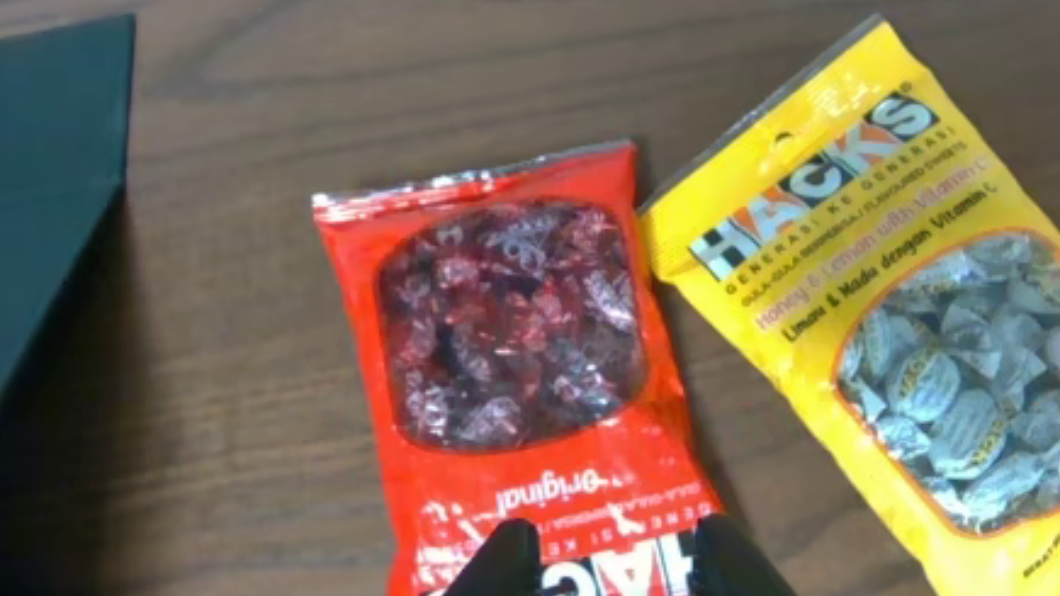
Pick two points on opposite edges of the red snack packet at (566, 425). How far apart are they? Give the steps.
True size ≈ 9.4 cm
Edge pixels: (380, 454), (685, 408)
Size in pixels = √((685 − 380)² + (454 − 408)²) = 308 px
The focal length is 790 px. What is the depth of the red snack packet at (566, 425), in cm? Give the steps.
Depth = focal length × true size / size in pixels = 790 × 9.4 / 308 = 24.1 cm
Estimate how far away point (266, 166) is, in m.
0.30
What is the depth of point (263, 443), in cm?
27.0
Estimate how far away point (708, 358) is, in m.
0.26
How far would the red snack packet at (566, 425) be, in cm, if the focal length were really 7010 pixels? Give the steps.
Depth = focal length × true size / size in pixels = 7010 × 9.4 / 308 = 213.9 cm
